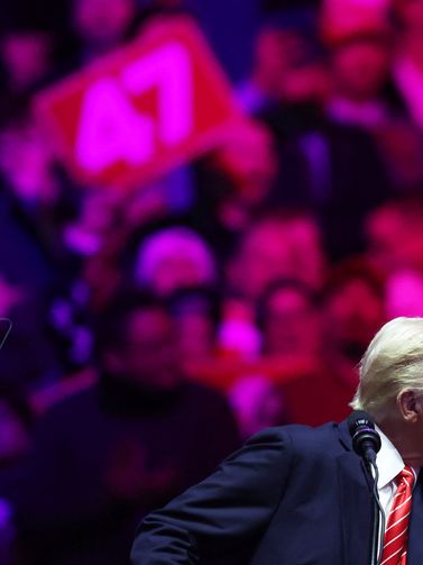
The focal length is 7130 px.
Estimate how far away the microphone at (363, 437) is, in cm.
1619.8
